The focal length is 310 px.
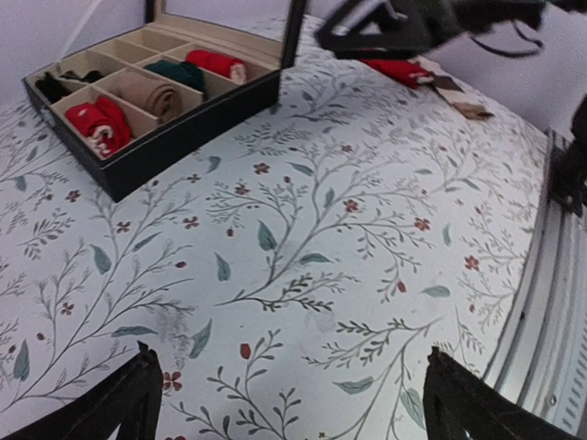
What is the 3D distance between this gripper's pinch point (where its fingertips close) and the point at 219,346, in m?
0.119

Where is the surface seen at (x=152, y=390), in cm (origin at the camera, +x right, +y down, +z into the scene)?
(-4.6, 5.8, 8.6)

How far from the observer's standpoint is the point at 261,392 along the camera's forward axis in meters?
0.179

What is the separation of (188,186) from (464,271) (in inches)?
10.67

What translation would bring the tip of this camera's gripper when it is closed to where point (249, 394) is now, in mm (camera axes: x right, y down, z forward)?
(-27, 63, 84)

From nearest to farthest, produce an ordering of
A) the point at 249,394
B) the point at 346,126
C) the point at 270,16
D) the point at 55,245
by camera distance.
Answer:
the point at 249,394 → the point at 55,245 → the point at 346,126 → the point at 270,16

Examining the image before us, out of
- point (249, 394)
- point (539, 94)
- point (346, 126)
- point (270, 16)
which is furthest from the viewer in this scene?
point (270, 16)

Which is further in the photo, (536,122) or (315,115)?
(536,122)

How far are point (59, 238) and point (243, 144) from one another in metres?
0.214

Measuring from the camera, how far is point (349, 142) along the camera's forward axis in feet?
1.171

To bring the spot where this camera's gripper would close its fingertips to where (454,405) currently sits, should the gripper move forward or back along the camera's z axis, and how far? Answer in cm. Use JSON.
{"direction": "back", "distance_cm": 2.3}

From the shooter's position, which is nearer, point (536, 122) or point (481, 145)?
point (481, 145)

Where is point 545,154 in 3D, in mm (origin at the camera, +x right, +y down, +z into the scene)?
(463, -112, 432)

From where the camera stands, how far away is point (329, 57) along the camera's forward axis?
0.535 meters

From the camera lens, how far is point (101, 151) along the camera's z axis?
0.281 m

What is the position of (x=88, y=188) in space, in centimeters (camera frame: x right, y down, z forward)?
(-20.6, -2.8, 27.2)

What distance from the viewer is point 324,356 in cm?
19.9

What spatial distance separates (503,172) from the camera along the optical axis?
0.367m

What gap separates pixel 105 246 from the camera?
0.234m

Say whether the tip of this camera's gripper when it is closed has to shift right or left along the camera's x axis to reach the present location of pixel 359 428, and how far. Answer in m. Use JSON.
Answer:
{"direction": "right", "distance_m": 0.044}

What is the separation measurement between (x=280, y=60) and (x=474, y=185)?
0.286 metres

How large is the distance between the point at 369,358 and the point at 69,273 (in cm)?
24.4

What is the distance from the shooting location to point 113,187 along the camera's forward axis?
0.251m

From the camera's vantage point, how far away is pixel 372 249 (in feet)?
0.857

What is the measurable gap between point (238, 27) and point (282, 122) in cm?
41.5

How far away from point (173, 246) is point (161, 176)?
3.40 inches

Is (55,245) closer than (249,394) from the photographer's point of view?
No
